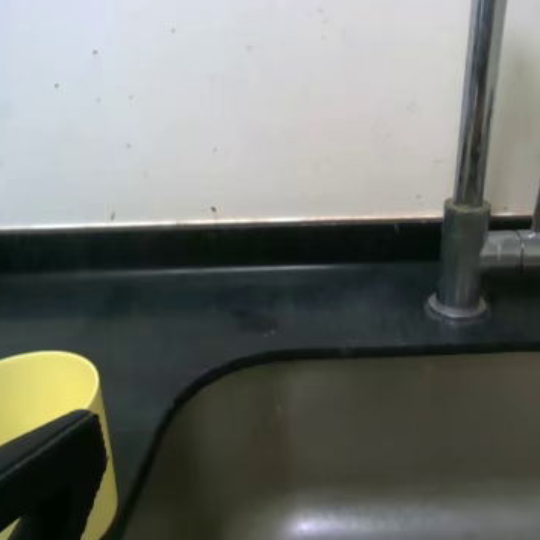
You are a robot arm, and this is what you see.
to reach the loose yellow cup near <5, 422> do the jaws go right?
nope
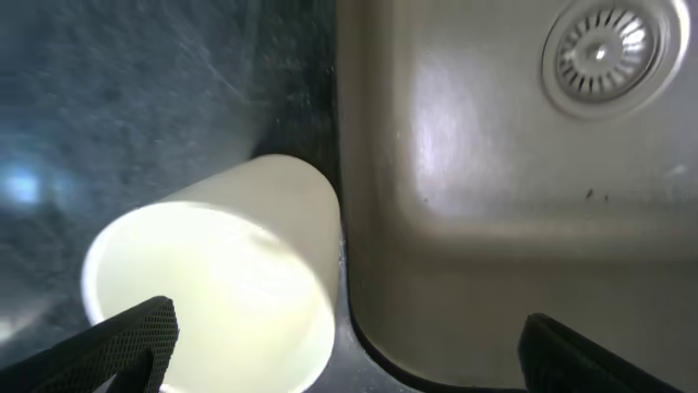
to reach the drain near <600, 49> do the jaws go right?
yep
